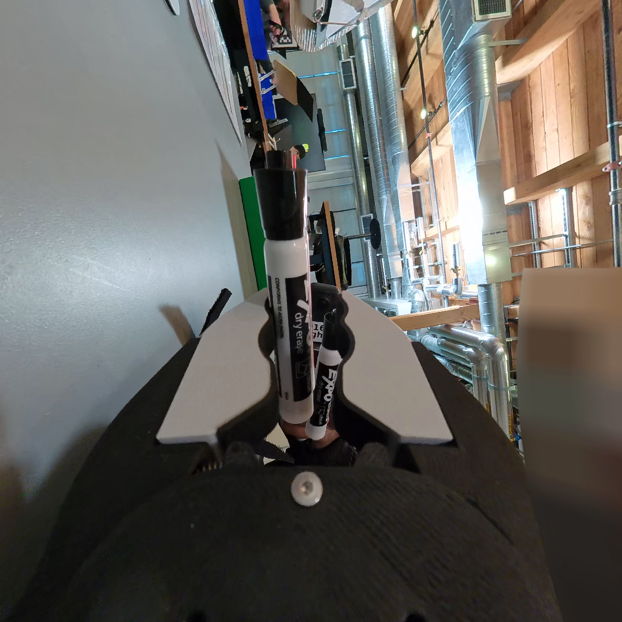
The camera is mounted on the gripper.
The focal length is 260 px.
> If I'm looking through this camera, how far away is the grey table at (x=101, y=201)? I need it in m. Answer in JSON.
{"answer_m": 0.11}
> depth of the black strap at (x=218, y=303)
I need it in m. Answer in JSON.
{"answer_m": 0.18}
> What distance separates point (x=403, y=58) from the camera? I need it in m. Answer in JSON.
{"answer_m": 4.50}
